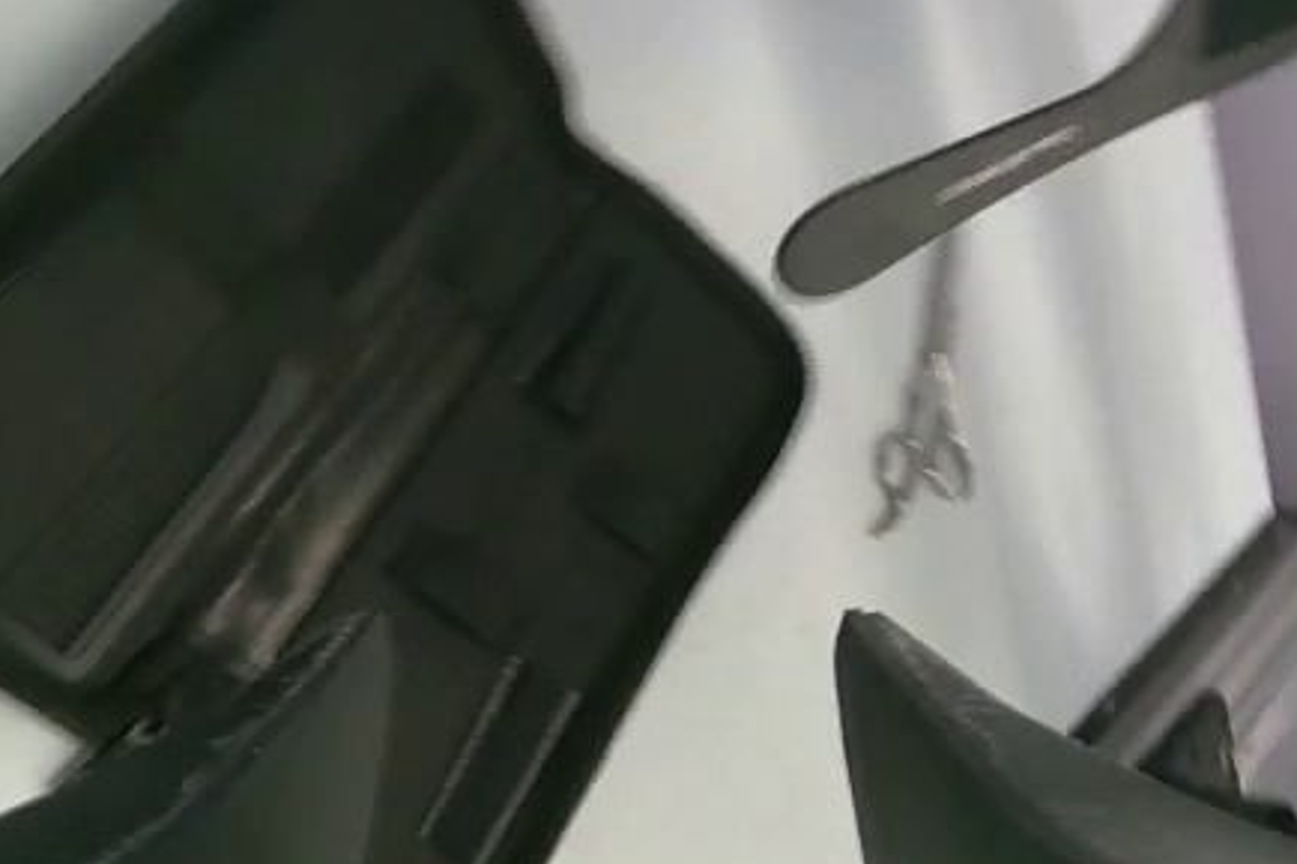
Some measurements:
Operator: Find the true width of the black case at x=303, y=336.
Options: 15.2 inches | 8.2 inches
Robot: 8.2 inches
